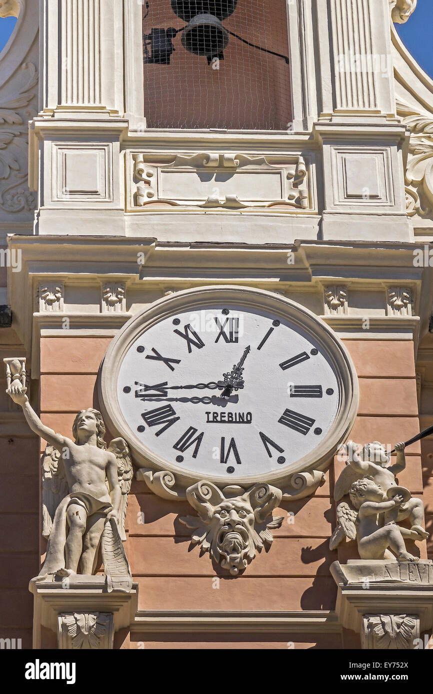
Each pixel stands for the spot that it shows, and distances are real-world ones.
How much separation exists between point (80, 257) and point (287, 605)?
3134 millimetres

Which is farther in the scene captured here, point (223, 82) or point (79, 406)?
point (223, 82)

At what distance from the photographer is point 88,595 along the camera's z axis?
13.7 m

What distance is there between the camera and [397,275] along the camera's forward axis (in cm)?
1540

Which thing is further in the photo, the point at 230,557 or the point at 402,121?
the point at 402,121

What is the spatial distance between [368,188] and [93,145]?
221 cm

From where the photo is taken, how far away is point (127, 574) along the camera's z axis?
1387 cm

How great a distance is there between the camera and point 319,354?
15125mm

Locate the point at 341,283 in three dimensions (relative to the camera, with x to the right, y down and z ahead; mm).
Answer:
(971, -490, 15391)

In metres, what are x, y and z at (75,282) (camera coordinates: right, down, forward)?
(-1.08, -0.50, 15.23)

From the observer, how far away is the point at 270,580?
14.3 metres

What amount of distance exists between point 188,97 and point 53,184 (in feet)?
7.39

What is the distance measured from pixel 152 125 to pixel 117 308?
249 cm

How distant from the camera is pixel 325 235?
15.6 m

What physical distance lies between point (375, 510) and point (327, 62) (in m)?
4.14

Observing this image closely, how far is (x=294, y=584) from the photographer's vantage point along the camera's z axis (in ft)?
46.9

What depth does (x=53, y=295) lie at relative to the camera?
15.2 meters

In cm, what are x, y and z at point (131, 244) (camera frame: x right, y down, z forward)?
(-65, -78, 1523)

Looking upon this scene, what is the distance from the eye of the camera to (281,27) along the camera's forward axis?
17.4 meters

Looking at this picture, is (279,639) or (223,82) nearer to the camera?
(279,639)

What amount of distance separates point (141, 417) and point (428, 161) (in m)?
3.73
